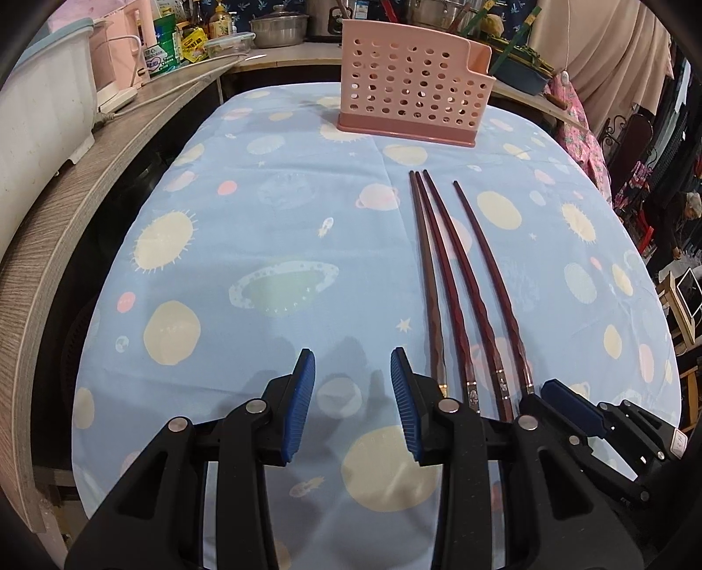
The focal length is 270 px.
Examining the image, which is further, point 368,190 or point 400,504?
point 368,190

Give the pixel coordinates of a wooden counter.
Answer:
(66, 192)

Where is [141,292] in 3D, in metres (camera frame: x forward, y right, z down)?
(0.164, -0.164, 0.006)

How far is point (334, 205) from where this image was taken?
0.219 m

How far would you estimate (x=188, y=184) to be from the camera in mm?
231

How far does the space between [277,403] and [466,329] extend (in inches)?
5.22

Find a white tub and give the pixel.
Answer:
(38, 100)

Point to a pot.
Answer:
(273, 31)

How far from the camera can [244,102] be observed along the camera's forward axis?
35.5 cm

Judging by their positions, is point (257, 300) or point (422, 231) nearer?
point (257, 300)

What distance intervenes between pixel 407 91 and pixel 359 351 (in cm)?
28.4

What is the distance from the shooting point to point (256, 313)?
165mm

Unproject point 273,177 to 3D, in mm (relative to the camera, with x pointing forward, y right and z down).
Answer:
(237, -75, -102)

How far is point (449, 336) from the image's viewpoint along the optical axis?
0.163 meters

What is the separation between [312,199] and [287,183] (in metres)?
0.034

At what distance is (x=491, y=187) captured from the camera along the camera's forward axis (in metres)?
0.253

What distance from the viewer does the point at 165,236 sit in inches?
7.61

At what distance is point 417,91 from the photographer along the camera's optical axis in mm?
244

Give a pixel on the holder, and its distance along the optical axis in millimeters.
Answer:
(413,83), 236 millimeters

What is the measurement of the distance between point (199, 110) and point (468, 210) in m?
0.565

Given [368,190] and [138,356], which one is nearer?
[138,356]

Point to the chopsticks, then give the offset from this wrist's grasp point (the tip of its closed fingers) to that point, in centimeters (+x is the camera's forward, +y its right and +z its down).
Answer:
(450, 286), offset (4.9, 6.9, -3.3)
